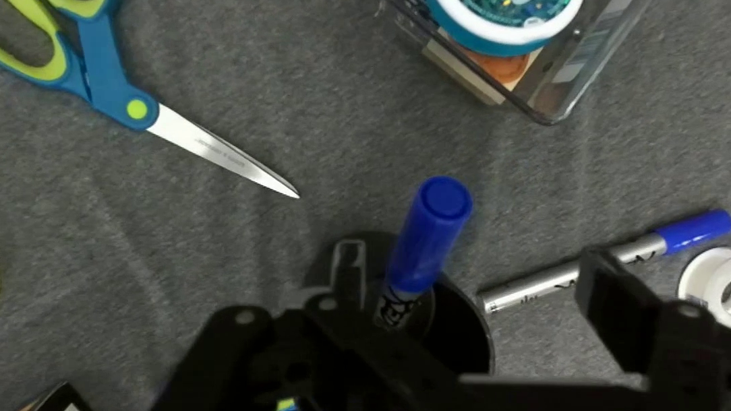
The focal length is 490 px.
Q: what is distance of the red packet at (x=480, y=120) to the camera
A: I can't tell, because I don't see any red packet.
